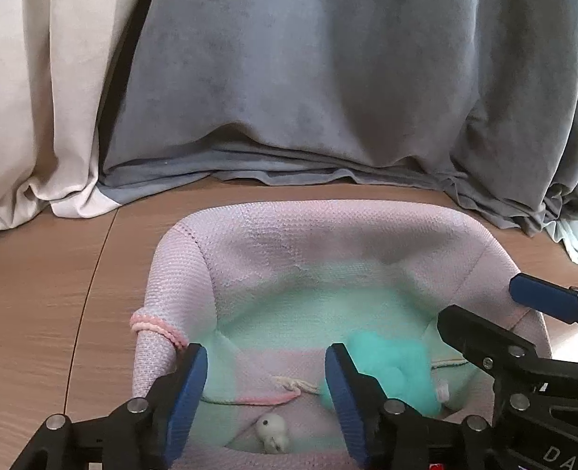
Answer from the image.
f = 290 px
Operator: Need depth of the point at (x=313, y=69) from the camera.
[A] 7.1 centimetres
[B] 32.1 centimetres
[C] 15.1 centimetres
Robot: [B] 32.1 centimetres
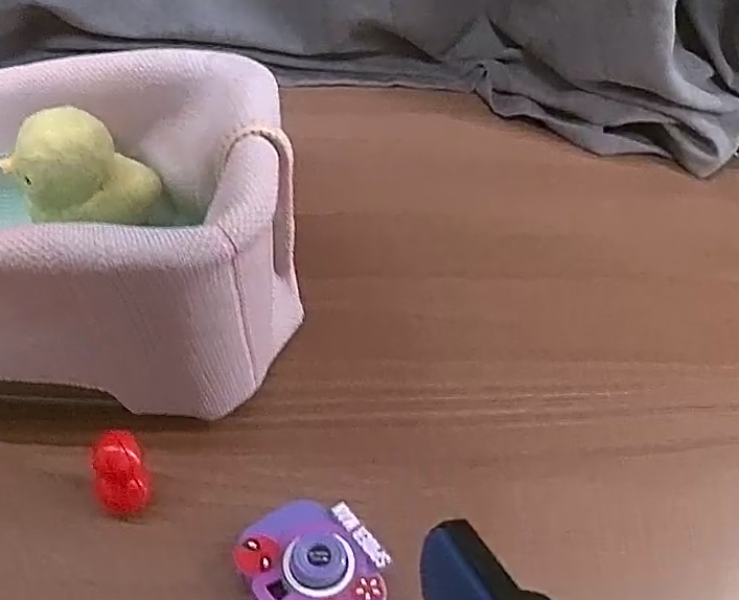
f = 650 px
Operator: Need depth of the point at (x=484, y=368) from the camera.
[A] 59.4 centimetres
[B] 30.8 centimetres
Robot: [B] 30.8 centimetres
